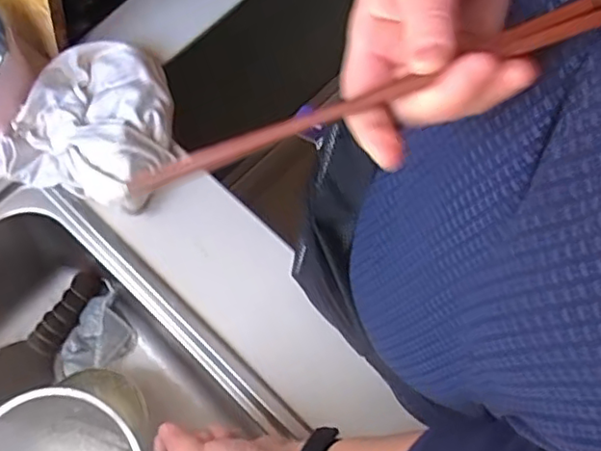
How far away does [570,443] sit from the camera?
28.4 centimetres

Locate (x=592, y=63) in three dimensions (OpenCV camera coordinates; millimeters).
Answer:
(128, -71, 283)

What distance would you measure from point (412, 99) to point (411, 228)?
5.52 inches

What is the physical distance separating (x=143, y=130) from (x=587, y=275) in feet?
1.75

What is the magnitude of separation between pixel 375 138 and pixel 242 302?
37.4 cm

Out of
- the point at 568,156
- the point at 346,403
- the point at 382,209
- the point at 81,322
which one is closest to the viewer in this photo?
the point at 568,156

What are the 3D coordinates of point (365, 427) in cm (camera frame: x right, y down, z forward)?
(6.4, 20.0, 59.8)

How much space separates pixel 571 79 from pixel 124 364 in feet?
2.21

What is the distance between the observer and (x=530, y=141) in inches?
12.27

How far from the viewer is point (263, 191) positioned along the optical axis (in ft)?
4.62

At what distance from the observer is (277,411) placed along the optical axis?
1.983 feet

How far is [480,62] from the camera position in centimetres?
27.5

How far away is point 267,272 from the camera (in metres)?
0.65

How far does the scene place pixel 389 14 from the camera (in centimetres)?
30.7

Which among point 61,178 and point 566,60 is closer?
point 566,60

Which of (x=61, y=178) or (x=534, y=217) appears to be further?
(x=61, y=178)

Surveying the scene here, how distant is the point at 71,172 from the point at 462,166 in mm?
475

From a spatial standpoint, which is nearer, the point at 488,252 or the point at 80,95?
the point at 488,252

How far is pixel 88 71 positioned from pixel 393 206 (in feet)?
1.49

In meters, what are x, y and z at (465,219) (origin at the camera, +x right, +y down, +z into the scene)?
(0.096, -0.003, 0.364)

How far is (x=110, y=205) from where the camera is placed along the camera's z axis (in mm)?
647

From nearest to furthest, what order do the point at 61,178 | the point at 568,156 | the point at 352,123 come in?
the point at 568,156
the point at 352,123
the point at 61,178

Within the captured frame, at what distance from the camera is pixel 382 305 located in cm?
46.9
